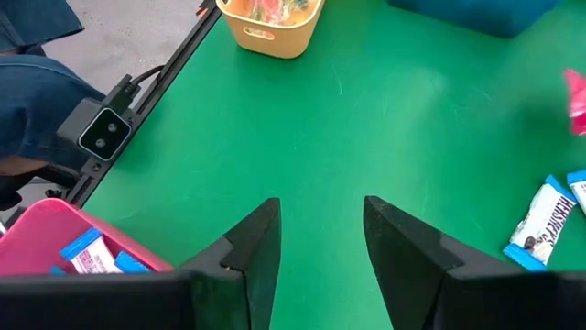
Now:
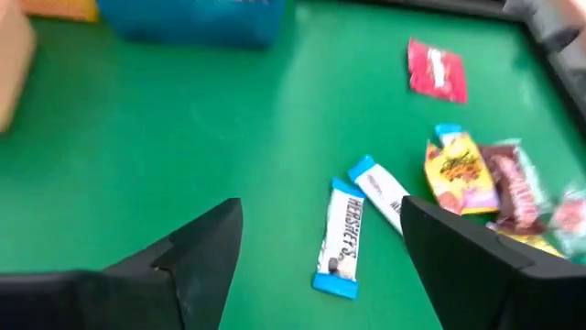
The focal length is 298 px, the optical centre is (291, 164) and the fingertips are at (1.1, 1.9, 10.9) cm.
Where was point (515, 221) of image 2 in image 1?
out of view
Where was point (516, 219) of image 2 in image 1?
out of view
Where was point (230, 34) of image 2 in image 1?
[484, 18]
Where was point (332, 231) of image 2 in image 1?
[535, 217]
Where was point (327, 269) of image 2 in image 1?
[523, 243]
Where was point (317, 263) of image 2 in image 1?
[511, 236]
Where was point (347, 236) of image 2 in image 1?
[550, 227]
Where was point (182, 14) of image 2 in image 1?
[447, 0]
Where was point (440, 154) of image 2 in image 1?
out of view
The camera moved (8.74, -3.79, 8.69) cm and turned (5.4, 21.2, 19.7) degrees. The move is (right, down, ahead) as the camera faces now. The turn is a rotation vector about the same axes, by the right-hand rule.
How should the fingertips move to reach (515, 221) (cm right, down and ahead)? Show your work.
In image 1: out of view, so can't triangulate
Depth ~ 26.6 cm
Right of the camera ~ 20.2 cm
Down from the camera ~ 5.2 cm
Offset = (right, down, depth) - fingertips = (20.2, 5.2, 26.6) - (1.1, 1.9, 10.9) = (19.1, 3.3, 15.7) cm
Is that point where the fingertips would close? no
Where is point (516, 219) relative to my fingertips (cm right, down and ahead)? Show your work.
In image 1: out of view, so can't triangulate
Depth ~ 26.6 cm
Right of the camera ~ 20.4 cm
Down from the camera ~ 5.0 cm
Offset = (right, down, depth) - fingertips = (20.4, 5.0, 26.6) - (1.1, 1.9, 10.9) = (19.3, 3.1, 15.7) cm
Is that point where the fingertips would close? no
